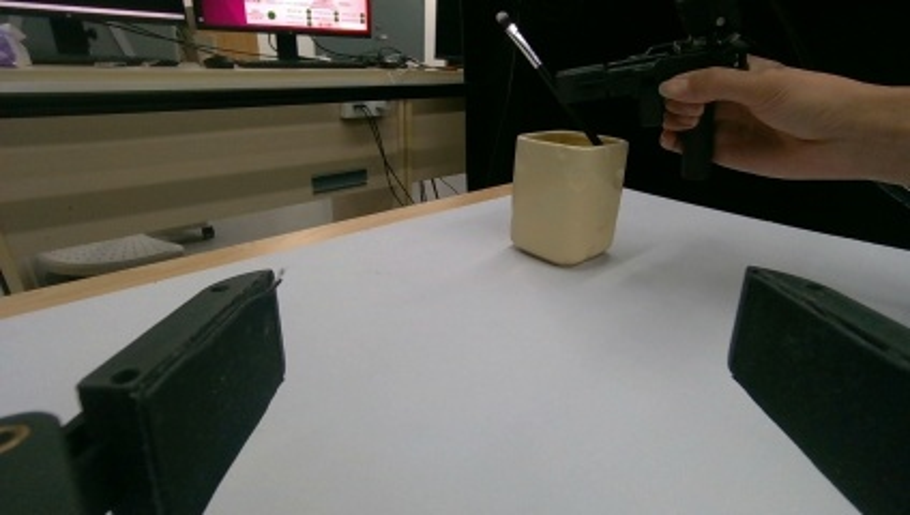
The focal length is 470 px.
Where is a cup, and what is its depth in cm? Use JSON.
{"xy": [569, 172], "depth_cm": 39.3}
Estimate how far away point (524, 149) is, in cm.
41.3
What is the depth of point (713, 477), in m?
0.216
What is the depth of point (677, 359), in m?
0.302
